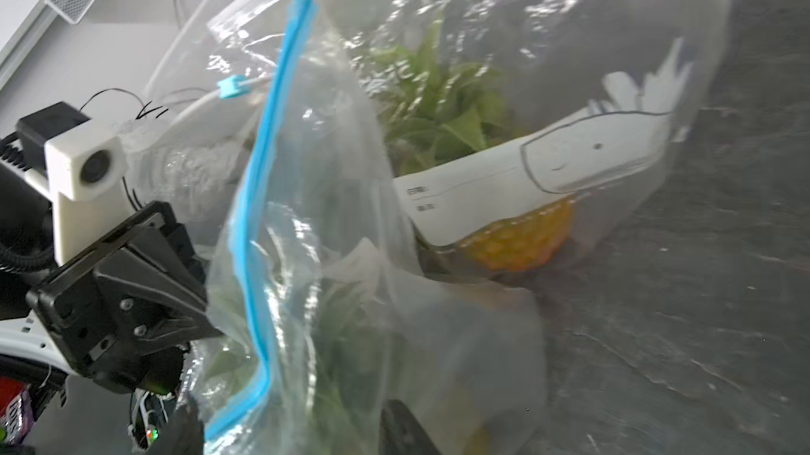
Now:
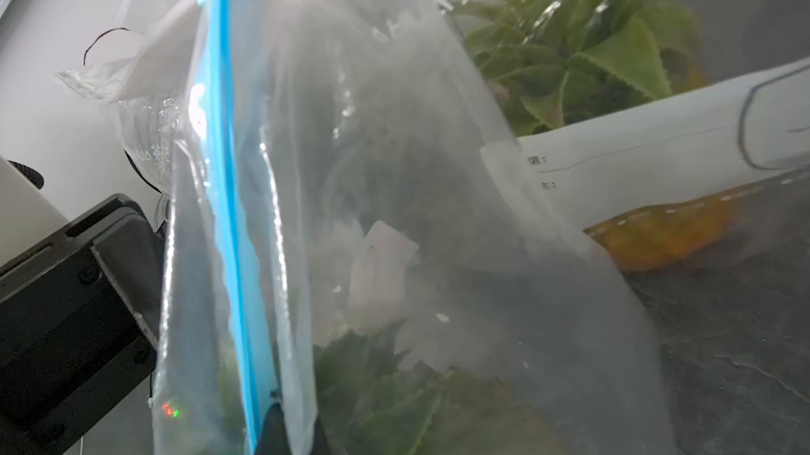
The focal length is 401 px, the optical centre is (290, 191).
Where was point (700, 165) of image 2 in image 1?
[515, 191]
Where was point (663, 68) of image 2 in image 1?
[482, 134]
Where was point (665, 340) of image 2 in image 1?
[535, 323]
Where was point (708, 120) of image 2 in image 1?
[507, 163]
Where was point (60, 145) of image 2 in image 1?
hidden
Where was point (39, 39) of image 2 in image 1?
[40, 97]
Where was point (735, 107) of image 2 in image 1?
[517, 156]
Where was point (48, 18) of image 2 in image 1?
[50, 79]
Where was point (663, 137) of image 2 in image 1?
[488, 173]
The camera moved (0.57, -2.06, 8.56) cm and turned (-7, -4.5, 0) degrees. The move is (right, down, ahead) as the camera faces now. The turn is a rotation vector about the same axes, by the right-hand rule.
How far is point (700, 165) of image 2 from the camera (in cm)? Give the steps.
In image 1: (515, 191)
Lens distortion: small
With the camera's turn undone = (515, 191) rotated by (7, 4.5, 0) degrees = (560, 141)
Parallax in x = 560 - 700 = -140 px
Pixels from centre = 560 - 290 = 270 px
Depth = (focal length × move right - pixels from centre × move ahead) / parallax = (401 × 0.57 - 270 × 8.56) / (-140) = (228.57 - 2311.2) / (-140) = -2082.63 / (-140) = 14.9 cm
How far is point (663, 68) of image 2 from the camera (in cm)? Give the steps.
In image 1: (482, 134)
Lens distortion: small
With the camera's turn undone = (482, 134) rotated by (7, 4.5, 0) degrees = (528, 79)
Parallax in x = 528 - 663 = -135 px
Pixels from centre = 528 - 290 = 238 px
Depth = (focal length × move right - pixels from centre × move ahead) / parallax = (401 × 0.57 - 238 × 8.56) / (-135) = (228.57 - 2037.28) / (-135) = -1808.71 / (-135) = 13.4 cm
